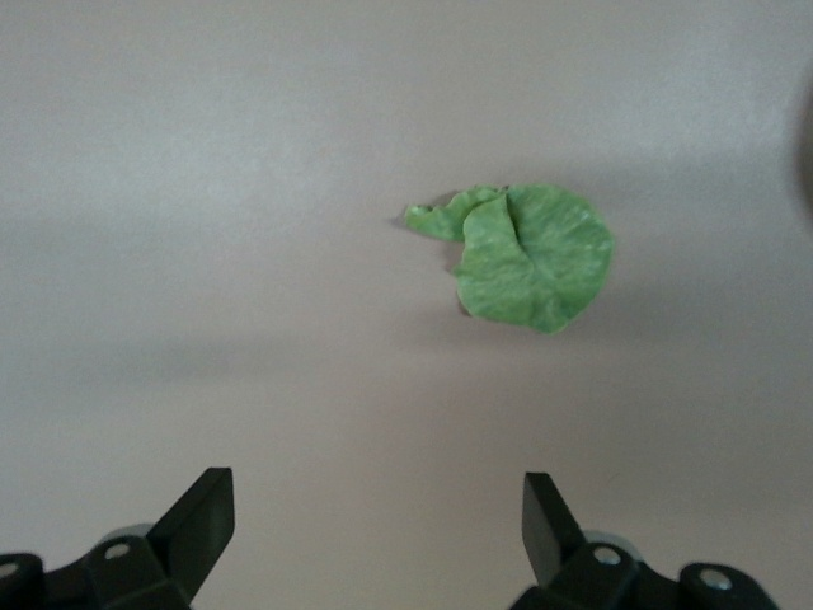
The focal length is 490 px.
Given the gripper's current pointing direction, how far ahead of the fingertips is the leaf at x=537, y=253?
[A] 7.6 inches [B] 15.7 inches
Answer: A
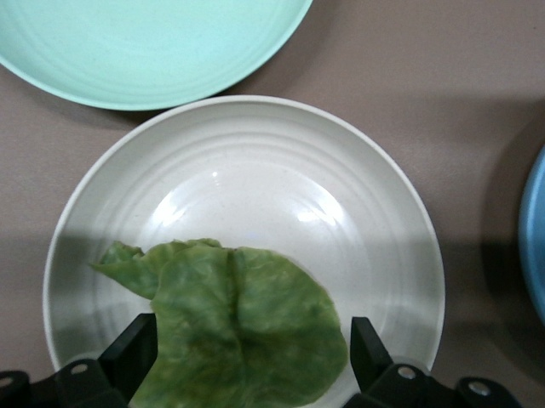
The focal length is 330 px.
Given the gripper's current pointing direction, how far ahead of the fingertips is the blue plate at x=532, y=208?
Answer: 0.7 inches
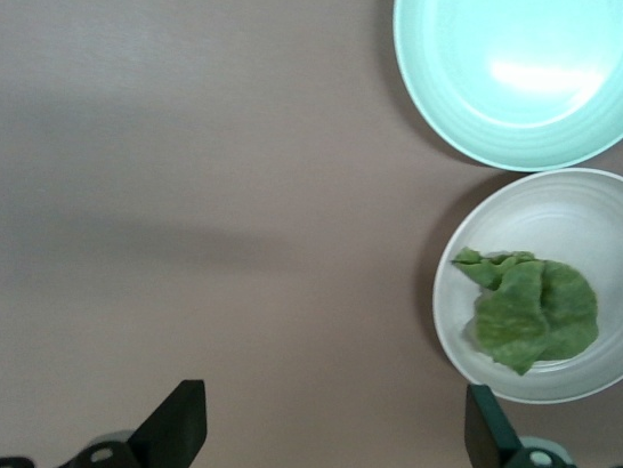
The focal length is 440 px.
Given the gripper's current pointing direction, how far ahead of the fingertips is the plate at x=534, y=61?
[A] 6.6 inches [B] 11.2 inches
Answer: A
